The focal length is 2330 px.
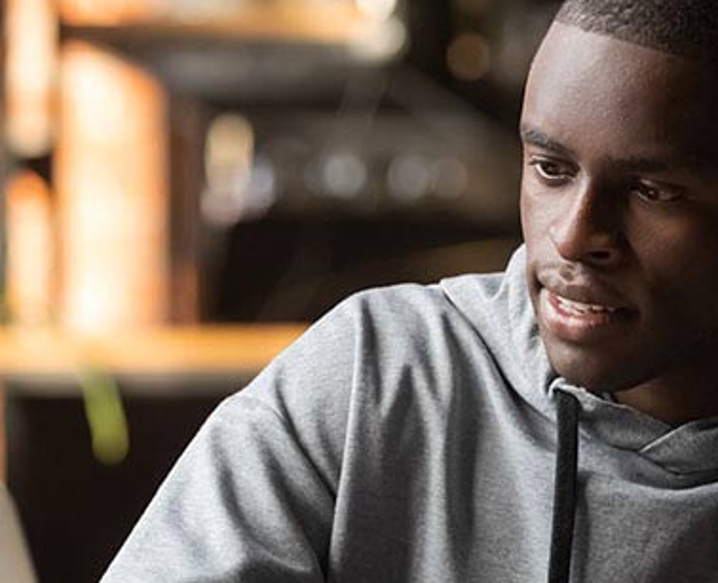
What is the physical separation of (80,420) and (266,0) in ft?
2.71

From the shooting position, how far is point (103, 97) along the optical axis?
433 cm

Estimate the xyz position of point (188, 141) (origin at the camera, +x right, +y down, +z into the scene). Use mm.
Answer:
(-321, -284, 4430)

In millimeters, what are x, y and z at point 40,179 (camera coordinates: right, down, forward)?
(-499, -176, 3686)

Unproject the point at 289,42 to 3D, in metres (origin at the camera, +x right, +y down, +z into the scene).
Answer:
(-0.11, -0.40, 3.80)

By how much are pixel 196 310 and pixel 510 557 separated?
2.96 metres

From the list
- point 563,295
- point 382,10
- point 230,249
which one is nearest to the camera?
point 563,295

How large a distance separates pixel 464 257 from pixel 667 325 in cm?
378

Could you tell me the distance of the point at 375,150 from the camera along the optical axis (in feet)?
17.6

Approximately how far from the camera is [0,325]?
363 centimetres

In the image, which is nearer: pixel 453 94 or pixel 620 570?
pixel 620 570

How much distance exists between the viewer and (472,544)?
4.73ft

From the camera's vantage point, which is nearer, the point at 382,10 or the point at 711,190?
the point at 711,190

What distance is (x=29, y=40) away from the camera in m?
4.54

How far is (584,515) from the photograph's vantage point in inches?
56.3

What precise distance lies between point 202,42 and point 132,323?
2.29 ft

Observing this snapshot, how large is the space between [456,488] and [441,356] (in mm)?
94

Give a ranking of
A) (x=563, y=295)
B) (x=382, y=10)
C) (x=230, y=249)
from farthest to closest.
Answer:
(x=230, y=249) > (x=382, y=10) > (x=563, y=295)

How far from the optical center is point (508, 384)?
1.49 meters

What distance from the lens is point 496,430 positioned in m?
1.47

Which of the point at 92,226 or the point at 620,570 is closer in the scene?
the point at 620,570

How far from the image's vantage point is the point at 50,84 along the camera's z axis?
12.4ft

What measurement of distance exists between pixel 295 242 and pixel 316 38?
4.47 ft
